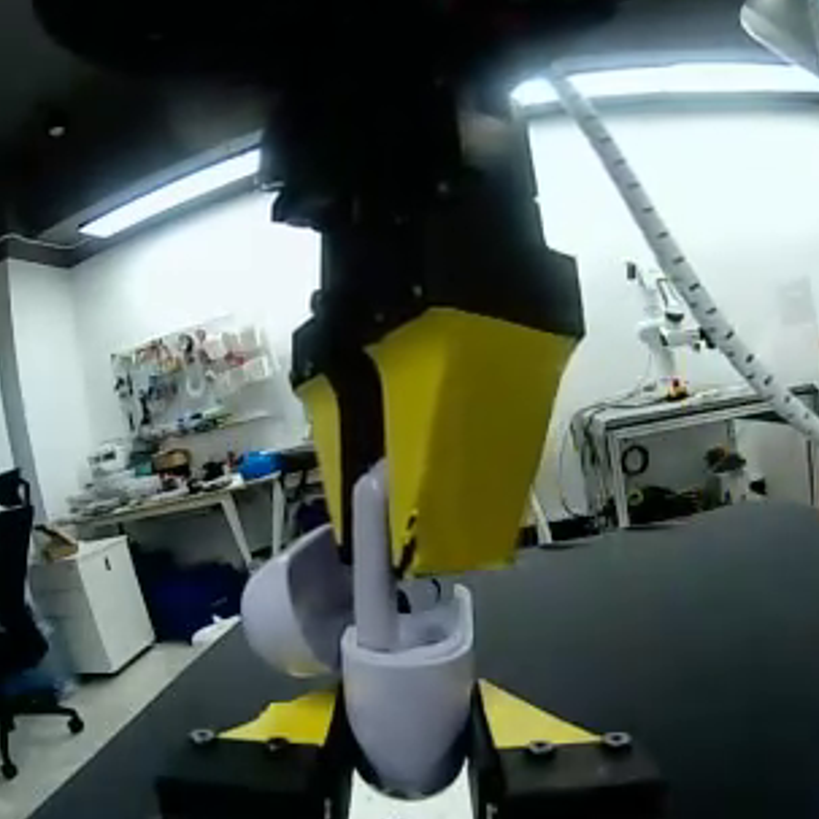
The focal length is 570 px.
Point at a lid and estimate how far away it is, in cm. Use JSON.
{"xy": [282, 601], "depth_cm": 10.9}
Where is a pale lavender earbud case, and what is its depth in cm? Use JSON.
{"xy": [406, 709], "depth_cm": 9.4}
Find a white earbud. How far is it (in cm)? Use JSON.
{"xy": [377, 560], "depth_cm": 9.3}
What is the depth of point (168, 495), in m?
2.886
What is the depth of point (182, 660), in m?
2.433
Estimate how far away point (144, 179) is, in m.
2.736
